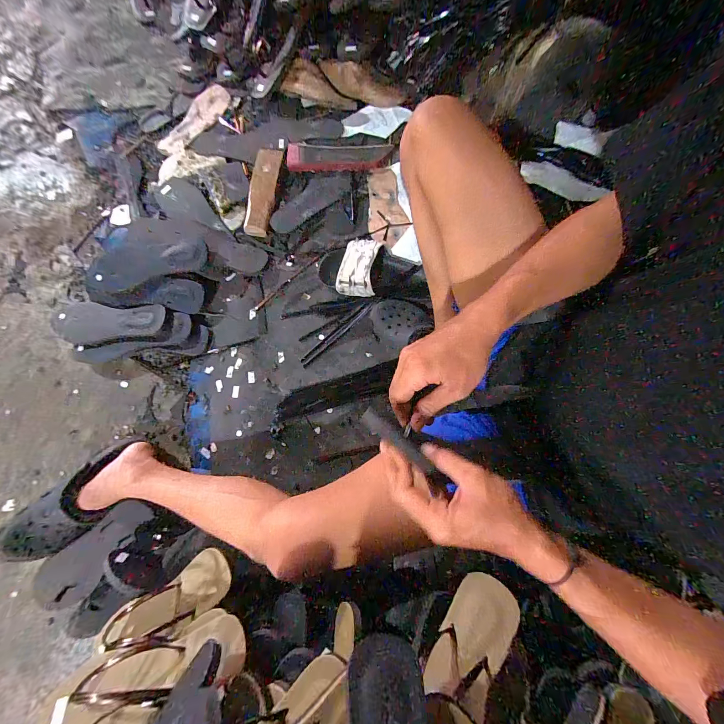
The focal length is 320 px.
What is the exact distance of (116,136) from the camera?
78.0cm

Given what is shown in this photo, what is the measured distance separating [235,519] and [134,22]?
124.8 centimetres

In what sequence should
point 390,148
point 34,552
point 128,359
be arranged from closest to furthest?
point 34,552
point 128,359
point 390,148

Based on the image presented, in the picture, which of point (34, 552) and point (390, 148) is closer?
point (34, 552)

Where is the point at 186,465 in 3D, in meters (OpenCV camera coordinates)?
(-0.340, 0.201, 0.613)

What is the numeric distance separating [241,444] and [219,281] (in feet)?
1.129

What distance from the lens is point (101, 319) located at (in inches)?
25.79

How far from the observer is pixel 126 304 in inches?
25.86

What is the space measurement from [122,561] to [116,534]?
54 mm

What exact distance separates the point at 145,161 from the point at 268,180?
34.9cm

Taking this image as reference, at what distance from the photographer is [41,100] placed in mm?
806

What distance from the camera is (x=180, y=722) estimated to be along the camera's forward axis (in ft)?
1.048

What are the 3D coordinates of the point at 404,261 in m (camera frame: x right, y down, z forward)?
(0.088, -0.207, 0.649)

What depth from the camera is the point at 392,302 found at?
0.637 metres

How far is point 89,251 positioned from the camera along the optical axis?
0.717 meters

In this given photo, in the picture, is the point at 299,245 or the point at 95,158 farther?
the point at 95,158

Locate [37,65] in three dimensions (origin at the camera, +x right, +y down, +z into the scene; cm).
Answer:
(-84.7, -77.2, 82.4)

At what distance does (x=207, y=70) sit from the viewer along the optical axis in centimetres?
81.2

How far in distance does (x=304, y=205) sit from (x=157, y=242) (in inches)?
12.76

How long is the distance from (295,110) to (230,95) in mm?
160

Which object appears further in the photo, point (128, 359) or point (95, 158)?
point (95, 158)

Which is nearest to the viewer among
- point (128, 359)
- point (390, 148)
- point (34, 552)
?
point (34, 552)

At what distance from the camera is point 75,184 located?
763 mm
